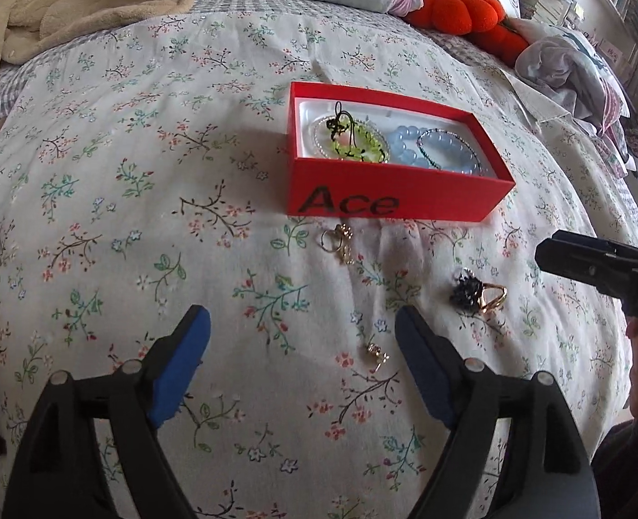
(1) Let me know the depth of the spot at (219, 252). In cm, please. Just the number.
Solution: 17.1
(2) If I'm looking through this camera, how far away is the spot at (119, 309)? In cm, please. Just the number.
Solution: 13.7
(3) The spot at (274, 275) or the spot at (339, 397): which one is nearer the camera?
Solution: spot at (339, 397)
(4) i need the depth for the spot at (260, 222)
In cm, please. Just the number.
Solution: 18.8
